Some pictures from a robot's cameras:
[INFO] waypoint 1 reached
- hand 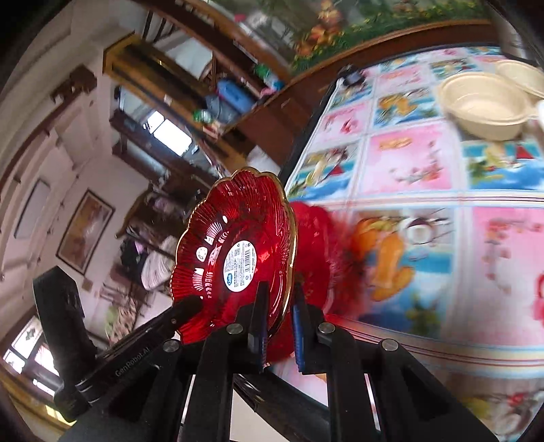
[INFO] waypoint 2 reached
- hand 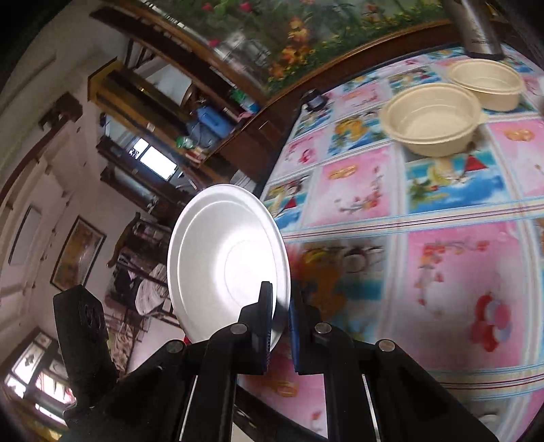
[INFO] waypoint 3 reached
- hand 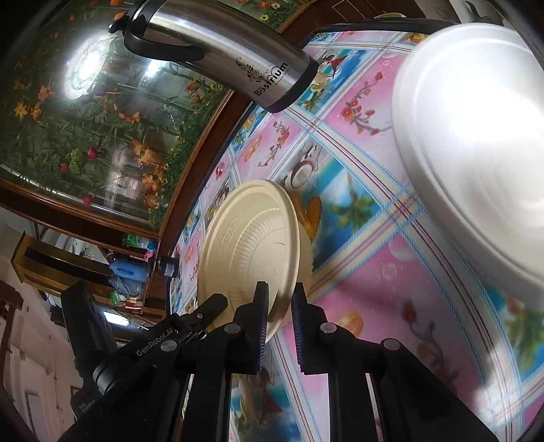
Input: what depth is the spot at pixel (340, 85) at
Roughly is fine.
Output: About 0.2 meters from the camera.
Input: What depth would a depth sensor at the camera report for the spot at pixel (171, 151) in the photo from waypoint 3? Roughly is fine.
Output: Estimated at 1.1 meters.
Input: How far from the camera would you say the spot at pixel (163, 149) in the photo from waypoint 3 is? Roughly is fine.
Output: It's roughly 1.0 meters from the lens.
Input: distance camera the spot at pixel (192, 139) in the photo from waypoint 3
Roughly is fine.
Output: The camera is 1.0 meters from the spot at pixel (192, 139) in the photo from waypoint 3.
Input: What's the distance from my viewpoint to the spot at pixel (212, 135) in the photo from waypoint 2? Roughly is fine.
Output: It's roughly 1.6 meters from the lens.
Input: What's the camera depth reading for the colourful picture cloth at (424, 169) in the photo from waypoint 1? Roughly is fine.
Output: 0.2 meters, roughly.
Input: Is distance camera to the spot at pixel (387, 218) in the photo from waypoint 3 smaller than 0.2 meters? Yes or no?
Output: yes
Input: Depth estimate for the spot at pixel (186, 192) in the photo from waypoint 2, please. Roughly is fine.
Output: 3.7 meters.
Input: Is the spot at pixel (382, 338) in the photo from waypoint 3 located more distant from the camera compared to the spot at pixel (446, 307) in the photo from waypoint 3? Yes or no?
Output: yes
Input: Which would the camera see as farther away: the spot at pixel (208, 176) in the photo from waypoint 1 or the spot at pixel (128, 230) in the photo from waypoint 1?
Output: That's the spot at pixel (208, 176) in the photo from waypoint 1.
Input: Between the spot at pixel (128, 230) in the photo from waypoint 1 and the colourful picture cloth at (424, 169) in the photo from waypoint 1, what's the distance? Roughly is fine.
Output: Just about 1.3 meters.
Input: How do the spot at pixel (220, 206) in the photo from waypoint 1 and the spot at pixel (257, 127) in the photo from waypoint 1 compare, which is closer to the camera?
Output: the spot at pixel (220, 206) in the photo from waypoint 1
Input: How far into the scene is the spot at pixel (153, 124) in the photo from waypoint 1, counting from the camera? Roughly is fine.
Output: That's 3.9 meters.
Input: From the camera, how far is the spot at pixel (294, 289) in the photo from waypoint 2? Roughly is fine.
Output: Close to 0.1 meters.
